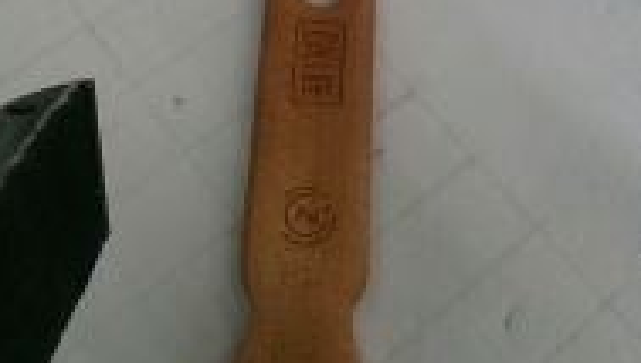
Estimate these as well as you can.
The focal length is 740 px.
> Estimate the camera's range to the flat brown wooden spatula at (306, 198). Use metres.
0.147m
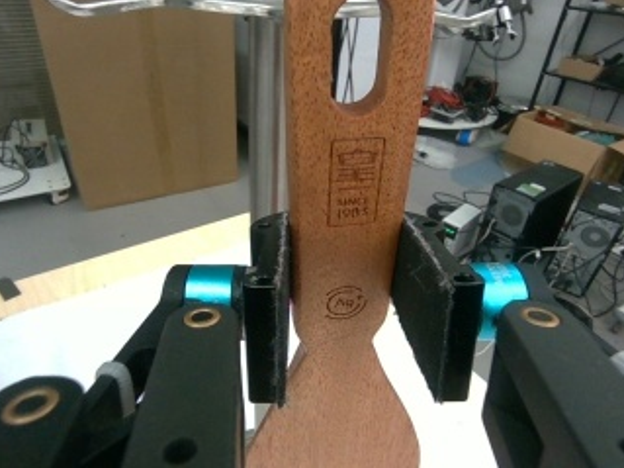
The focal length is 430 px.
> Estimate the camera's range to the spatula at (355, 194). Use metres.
0.086m
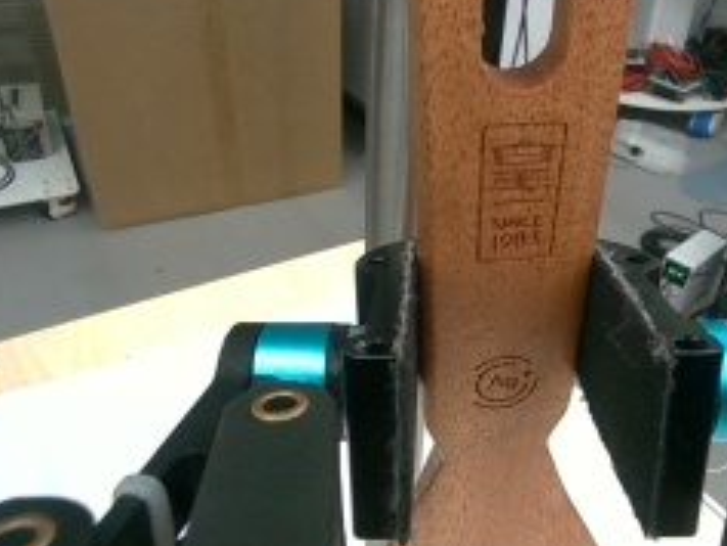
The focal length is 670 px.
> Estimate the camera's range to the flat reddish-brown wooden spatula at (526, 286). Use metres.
0.089m
